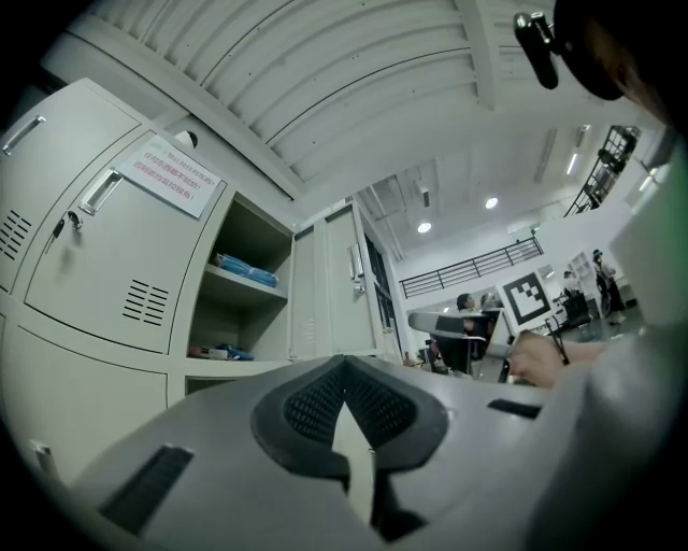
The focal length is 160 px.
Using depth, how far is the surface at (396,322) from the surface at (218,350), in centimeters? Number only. 528.3
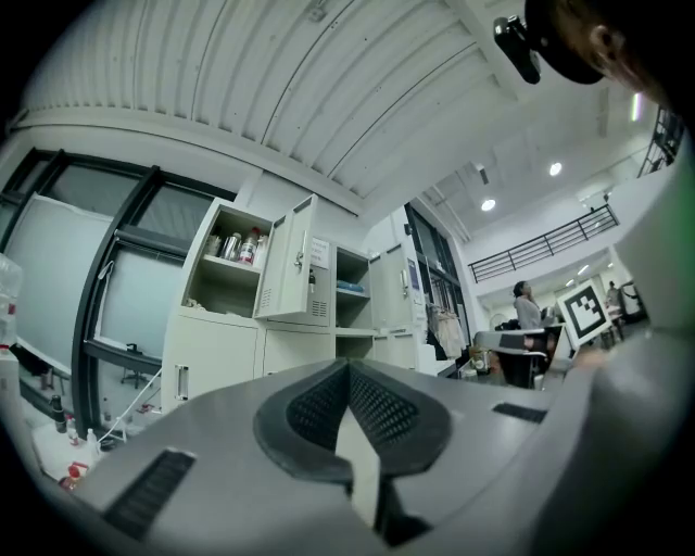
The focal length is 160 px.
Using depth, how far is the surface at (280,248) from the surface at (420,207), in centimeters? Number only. 471.2
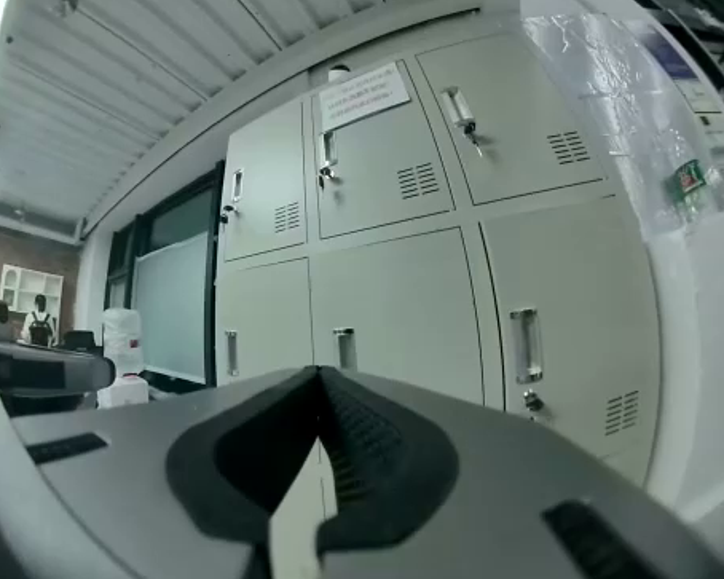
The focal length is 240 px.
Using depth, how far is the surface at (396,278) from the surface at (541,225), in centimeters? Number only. 25.7
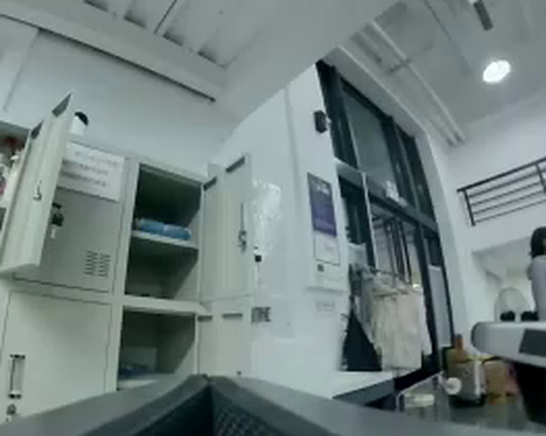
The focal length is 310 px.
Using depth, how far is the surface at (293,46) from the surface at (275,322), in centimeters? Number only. 131.3
